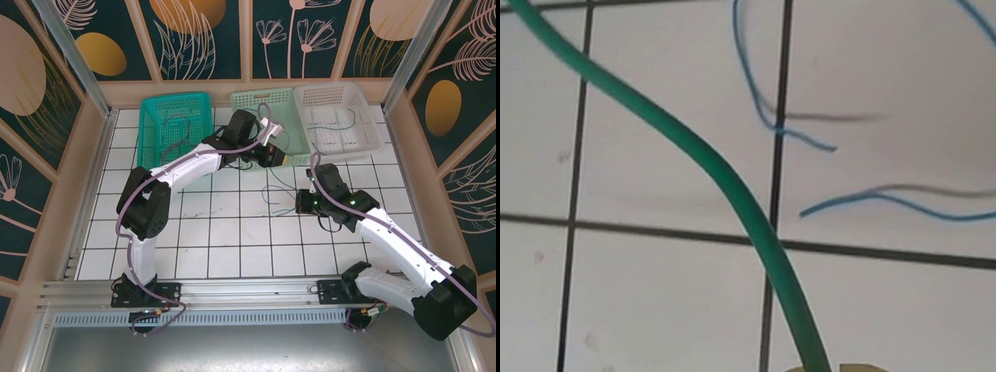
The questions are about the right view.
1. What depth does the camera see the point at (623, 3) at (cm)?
roughly 28.9cm
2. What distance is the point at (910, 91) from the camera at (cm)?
roughly 22.6cm
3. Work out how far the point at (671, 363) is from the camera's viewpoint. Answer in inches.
roughly 10.6in
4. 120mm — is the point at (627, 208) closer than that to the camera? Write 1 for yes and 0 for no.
0
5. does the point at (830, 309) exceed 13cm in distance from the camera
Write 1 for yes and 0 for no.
1
